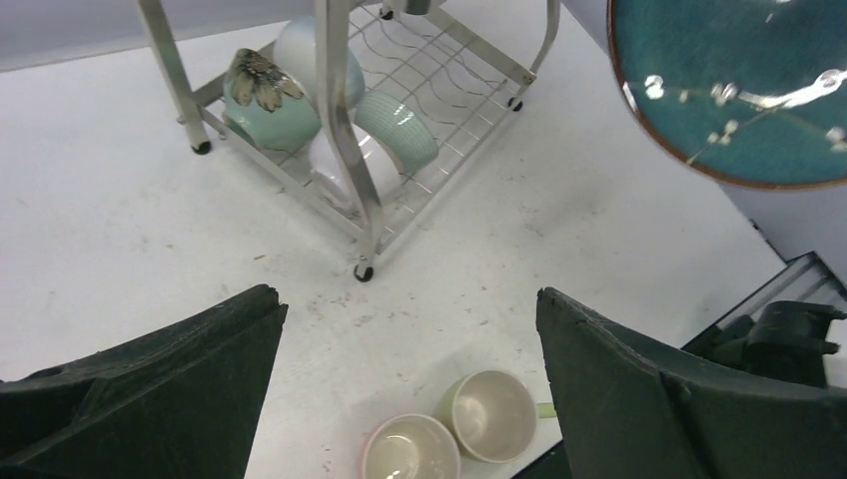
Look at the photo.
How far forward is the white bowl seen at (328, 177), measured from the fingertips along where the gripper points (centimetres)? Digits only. 25.0
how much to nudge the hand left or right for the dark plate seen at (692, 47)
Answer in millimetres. right: 163
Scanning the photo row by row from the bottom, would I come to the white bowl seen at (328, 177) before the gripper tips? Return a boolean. False
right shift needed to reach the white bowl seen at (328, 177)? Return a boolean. False
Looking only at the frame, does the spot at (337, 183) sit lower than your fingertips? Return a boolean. False
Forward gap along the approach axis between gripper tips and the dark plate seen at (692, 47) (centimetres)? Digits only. 16.9
